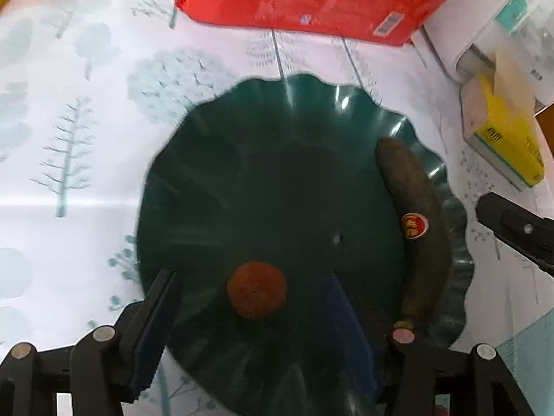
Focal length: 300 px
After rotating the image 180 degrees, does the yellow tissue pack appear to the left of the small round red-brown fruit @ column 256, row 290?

yes

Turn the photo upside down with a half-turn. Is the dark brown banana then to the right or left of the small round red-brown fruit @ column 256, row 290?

left

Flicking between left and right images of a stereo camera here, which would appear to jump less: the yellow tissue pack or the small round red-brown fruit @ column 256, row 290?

the yellow tissue pack

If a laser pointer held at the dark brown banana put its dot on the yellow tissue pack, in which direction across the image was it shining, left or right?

right

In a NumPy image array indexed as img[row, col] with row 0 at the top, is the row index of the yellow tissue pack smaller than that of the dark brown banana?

yes

